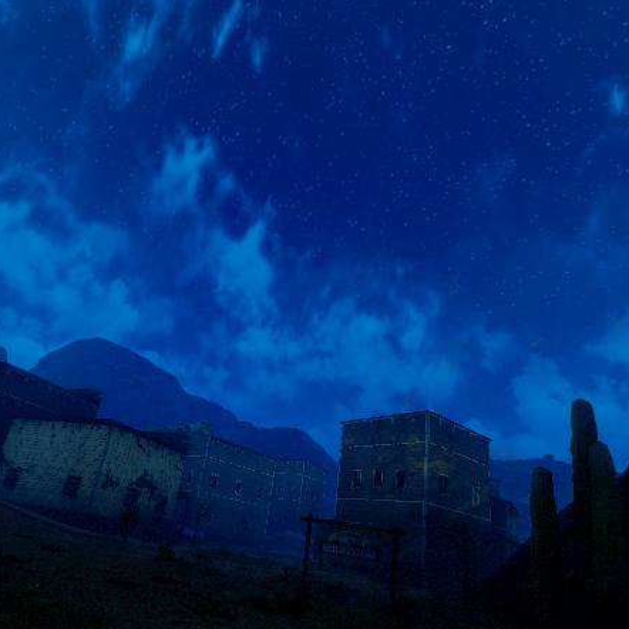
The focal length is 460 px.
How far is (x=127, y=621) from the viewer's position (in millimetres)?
5500

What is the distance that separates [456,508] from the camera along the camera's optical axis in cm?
3148

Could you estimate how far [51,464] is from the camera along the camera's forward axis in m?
30.2

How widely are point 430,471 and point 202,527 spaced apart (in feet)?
96.7

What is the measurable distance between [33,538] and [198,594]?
370 inches

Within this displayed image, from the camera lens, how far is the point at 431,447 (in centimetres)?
3141

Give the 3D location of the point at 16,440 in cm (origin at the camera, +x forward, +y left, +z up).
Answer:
(3224, 2304, -969)

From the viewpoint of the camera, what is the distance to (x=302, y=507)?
6835 centimetres

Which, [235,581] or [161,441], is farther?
[161,441]

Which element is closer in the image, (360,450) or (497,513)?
(360,450)

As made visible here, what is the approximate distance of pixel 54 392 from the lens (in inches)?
1532

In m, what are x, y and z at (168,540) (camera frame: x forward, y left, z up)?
(29.96, 10.30, -16.01)

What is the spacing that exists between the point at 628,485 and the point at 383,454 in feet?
79.8

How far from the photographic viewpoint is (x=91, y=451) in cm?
2973

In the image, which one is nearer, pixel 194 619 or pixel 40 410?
pixel 194 619

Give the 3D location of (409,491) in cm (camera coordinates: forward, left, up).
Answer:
(3057, -638, -1205)

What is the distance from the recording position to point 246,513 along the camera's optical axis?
5325cm

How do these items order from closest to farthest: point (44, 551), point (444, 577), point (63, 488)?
1. point (44, 551)
2. point (444, 577)
3. point (63, 488)

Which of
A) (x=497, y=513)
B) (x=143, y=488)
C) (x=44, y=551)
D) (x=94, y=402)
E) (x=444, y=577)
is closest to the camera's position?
(x=44, y=551)

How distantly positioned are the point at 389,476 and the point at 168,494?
18.3 m

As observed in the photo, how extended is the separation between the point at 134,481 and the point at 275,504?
41967mm

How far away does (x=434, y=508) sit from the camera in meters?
29.9

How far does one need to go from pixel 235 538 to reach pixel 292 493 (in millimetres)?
18967
